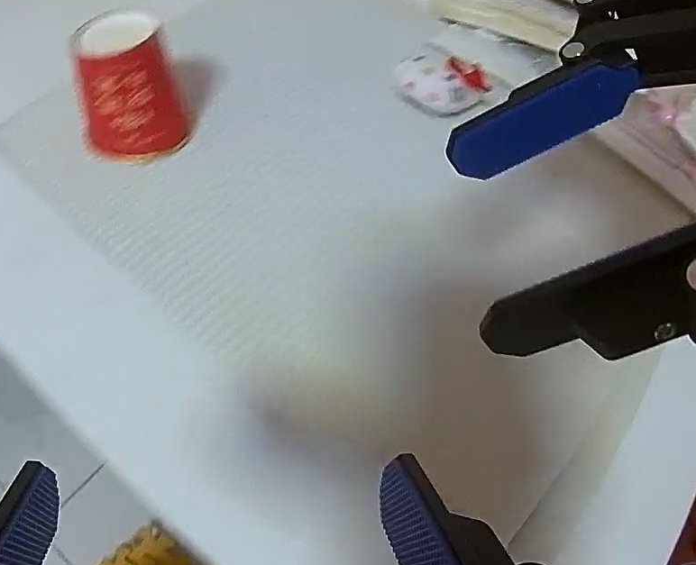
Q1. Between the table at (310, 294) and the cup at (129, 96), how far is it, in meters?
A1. It's about 0.150 m.

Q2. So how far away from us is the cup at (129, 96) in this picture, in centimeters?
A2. It's 28.3 cm away.

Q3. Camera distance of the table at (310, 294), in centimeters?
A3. 28.5 cm or so.

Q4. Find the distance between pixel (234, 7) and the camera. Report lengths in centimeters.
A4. Roughly 43.3 cm.

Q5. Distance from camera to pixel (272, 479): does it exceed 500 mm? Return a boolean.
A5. false

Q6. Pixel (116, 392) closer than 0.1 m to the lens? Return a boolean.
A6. false

